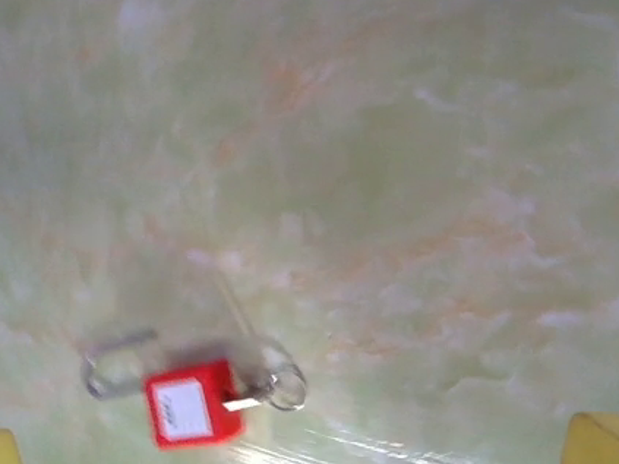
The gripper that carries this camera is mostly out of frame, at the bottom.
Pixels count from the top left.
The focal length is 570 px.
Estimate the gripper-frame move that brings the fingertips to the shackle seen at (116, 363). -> 9.9 cm left; 14.5 cm down; 20.4 cm forward
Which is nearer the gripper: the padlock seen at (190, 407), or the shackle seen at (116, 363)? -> padlock
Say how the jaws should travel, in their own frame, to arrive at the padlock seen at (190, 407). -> 4.6 cm left; 13.2 cm down; 15.3 cm forward
